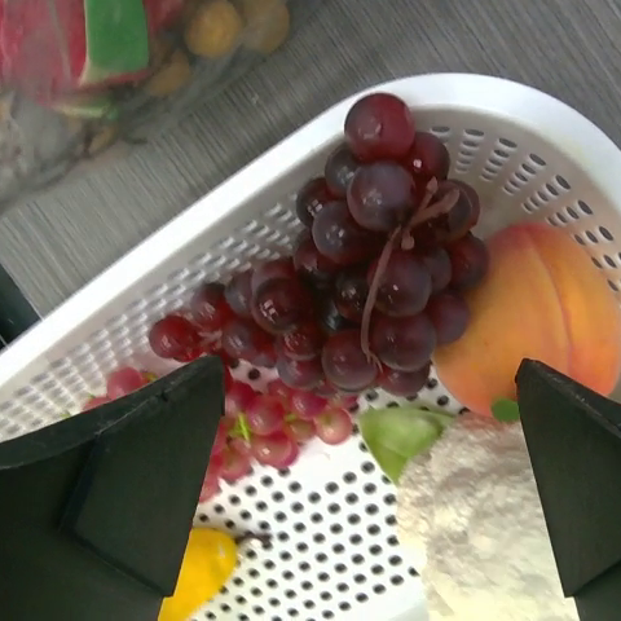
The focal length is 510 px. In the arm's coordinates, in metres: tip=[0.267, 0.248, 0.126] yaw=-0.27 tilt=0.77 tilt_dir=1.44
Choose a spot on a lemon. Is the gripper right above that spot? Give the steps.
Lemon: at (210, 562)
Where the gripper would land: (374, 361)
Offset right in the image ≈ -0.096 m
Offset up in the image ≈ -0.126 m
Image right, in the arm's axes = (cos(yaw), sin(yaw)) = (cos(-0.27), sin(-0.27)) = (0.964, -0.267)
Image up, in the arm's axes = (-sin(yaw), cos(yaw)) = (0.267, 0.964)
Move = offset right × image right + offset up × image up = -0.096 × (0.964, -0.267) + (-0.126) × (0.267, 0.964) = (-0.126, -0.096) m
Target = tip + move = (0.267, 0.248) + (-0.126, -0.096) = (0.141, 0.152) m
Length of the move = √((-0.126)² + (-0.096)²) = 0.158 m
Lined up (within 0.02 m)? 0.158 ≥ 0.02, so no
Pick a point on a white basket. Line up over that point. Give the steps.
White basket: at (537, 162)
Where the gripper would land: (374, 361)
Offset right in the image ≈ 0.052 m
Offset up in the image ≈ 0.065 m
Image right, in the arm's axes = (cos(yaw), sin(yaw)) = (cos(-0.27), sin(-0.27)) = (0.964, -0.267)
Image up, in the arm's axes = (-sin(yaw), cos(yaw)) = (0.267, 0.964)
Move = offset right × image right + offset up × image up = 0.052 × (0.964, -0.267) + 0.065 × (0.267, 0.964) = (0.067, 0.049) m
Target = tip + move = (0.267, 0.248) + (0.067, 0.049) = (0.334, 0.297) m
Length of the move = √(0.067² + 0.049²) = 0.083 m
Lined up already (within 0.02 m)? 0.083 ≥ 0.02, so no
